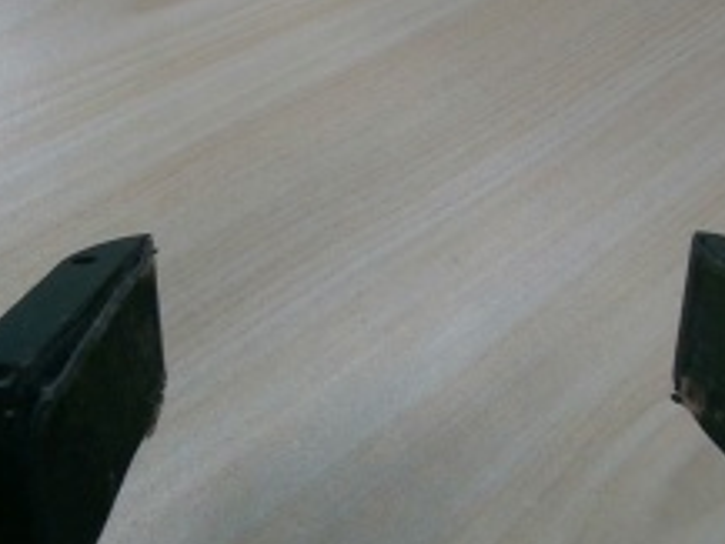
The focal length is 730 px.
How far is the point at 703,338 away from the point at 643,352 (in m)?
0.060

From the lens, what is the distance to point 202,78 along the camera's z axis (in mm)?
184

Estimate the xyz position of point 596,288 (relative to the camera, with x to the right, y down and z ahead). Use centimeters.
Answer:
(5.0, 0.3, 15.7)

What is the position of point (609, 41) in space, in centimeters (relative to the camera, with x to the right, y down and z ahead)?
(7.0, -6.6, 20.2)

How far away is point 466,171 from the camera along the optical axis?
0.172 metres

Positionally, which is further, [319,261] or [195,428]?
[319,261]

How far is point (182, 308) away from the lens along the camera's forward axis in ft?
0.486

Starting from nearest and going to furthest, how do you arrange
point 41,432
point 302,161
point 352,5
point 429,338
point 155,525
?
point 41,432
point 155,525
point 429,338
point 302,161
point 352,5

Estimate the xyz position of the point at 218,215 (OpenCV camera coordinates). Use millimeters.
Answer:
(-32, -13, 161)

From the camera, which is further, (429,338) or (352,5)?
(352,5)

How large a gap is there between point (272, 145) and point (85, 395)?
0.108 metres

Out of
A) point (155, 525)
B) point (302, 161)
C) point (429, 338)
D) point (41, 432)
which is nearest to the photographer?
point (41, 432)

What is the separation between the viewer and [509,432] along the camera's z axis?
139 mm

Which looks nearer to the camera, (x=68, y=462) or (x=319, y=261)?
(x=68, y=462)

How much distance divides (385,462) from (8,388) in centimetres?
8.2

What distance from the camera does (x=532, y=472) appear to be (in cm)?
13.5

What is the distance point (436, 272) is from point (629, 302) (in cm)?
4.2

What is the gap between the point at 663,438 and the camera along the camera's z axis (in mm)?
140

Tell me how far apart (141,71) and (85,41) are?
0.065ft

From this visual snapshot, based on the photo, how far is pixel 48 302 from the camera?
0.259 feet

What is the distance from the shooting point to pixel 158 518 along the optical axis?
12.6 cm

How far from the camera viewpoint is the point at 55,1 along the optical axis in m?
0.197

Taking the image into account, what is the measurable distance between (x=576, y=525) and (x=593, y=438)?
17mm
